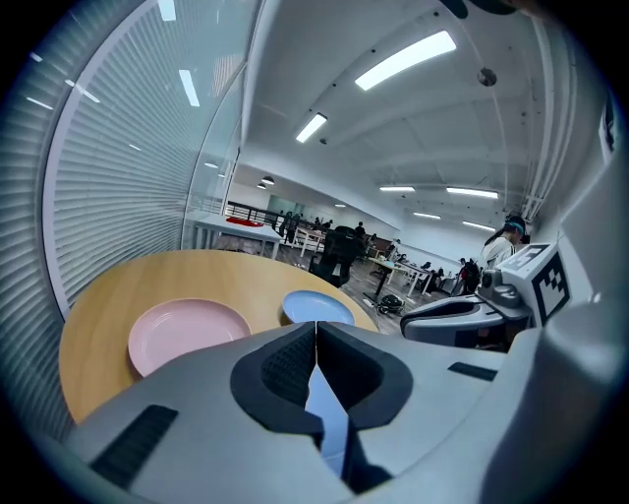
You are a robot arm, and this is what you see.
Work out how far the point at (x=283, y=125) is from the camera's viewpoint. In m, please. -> 3.61
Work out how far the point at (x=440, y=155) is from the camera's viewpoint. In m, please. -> 2.81
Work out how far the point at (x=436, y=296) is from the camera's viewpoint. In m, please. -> 4.30
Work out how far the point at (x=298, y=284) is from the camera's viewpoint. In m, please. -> 0.70
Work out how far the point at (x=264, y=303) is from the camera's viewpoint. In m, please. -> 0.47
